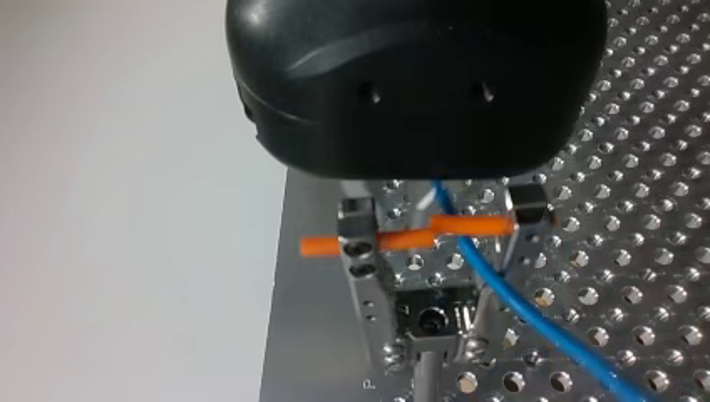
Looking through the camera, point x=275, y=257 is about 272 mm away.
Of point x=668, y=362 and point x=173, y=113, the one farther from the camera is point x=173, y=113.
Point x=235, y=183 has a depth from the camera of 305 mm.
From where the picture was taken, point x=632, y=208 is about 266 mm away.
A string stretched from point x=632, y=208 to point x=235, y=183 would measure 220 mm.
The z-distance from the camera to point x=248, y=206 is 293 mm.
The straight-line distance between point x=248, y=206 and point x=173, y=113 is 111 mm.
